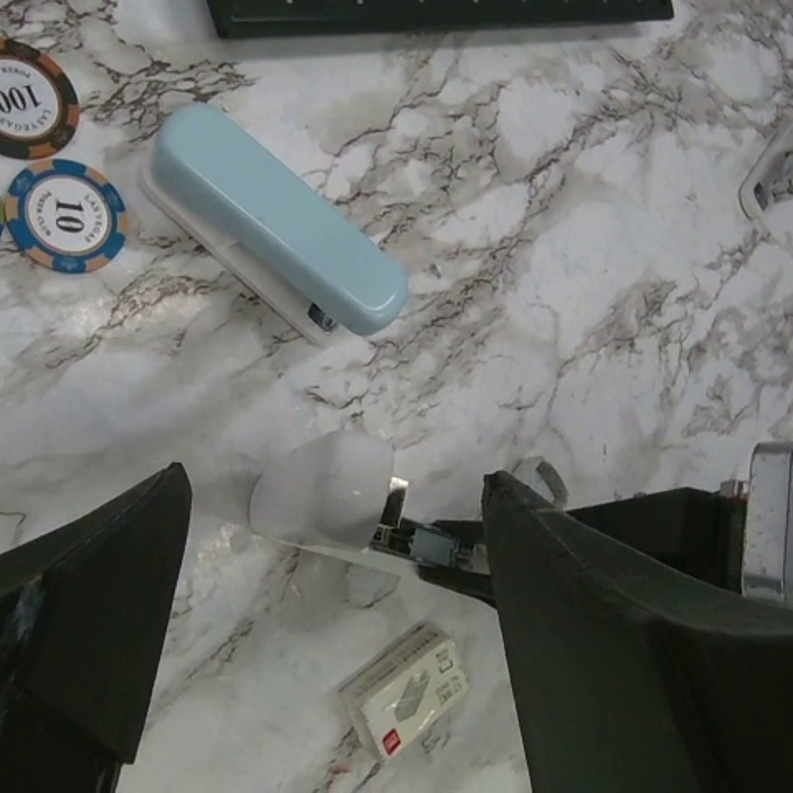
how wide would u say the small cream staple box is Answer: ~3.8 cm
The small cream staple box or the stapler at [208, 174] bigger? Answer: the stapler
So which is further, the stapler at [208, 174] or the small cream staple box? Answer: the small cream staple box
